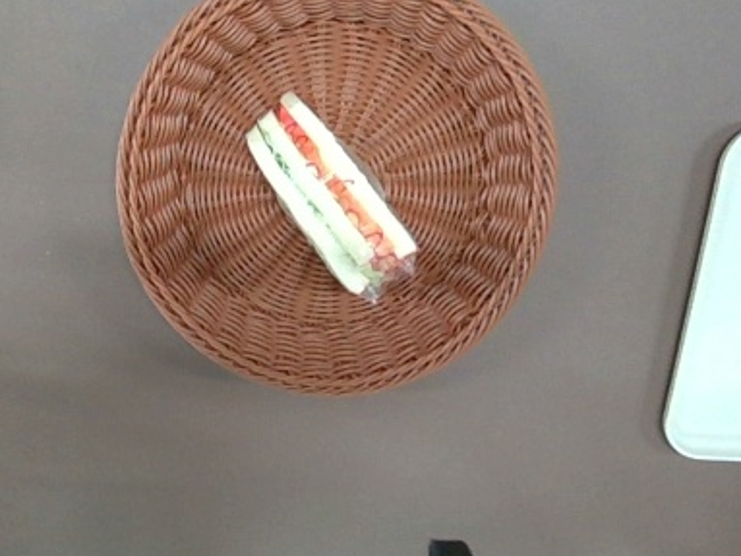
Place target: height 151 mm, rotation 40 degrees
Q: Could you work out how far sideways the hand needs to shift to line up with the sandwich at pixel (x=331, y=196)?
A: 5.3 cm right
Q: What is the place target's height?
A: The place target's height is 151 mm.
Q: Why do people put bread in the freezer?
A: Freezing bread slows staling and mould, so it keeps for longer.
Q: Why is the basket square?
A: It isn't; the basket is round.
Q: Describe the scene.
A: A round, reddish-brown woven basket sits on a plain grey-brown surface with a wrapped sandwich inside it. Part of a pale tray with rounded corners shows at the right edge. A small dark object pokes in at the bottom.
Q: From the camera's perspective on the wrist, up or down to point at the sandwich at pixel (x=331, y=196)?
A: up
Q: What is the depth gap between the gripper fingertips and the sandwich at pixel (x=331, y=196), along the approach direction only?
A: 31.8 cm
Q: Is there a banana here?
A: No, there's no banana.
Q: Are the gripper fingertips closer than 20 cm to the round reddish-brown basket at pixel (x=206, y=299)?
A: no
